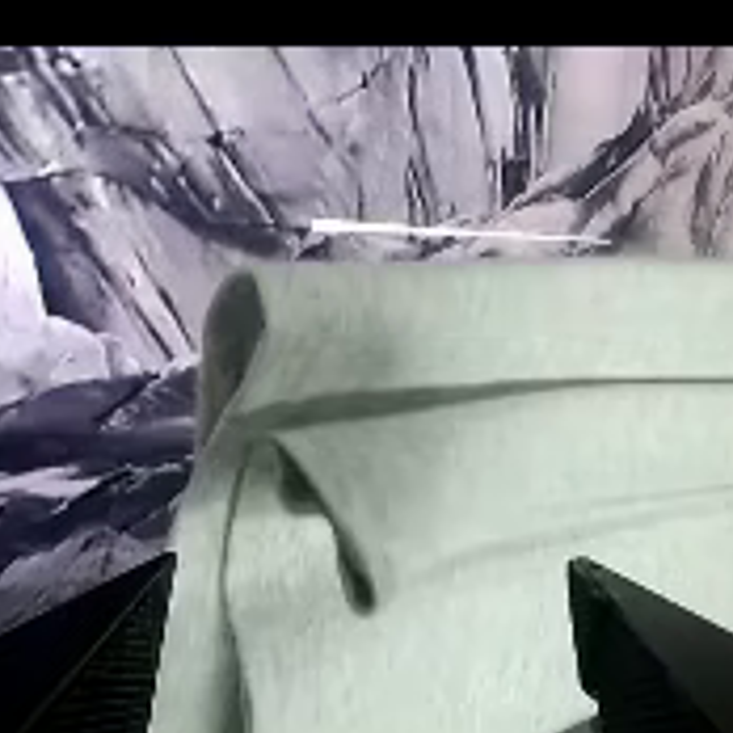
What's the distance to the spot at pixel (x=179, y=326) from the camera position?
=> 8 inches
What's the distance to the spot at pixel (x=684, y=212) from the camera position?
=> 12 inches
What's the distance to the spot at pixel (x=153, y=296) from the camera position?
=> 8 inches
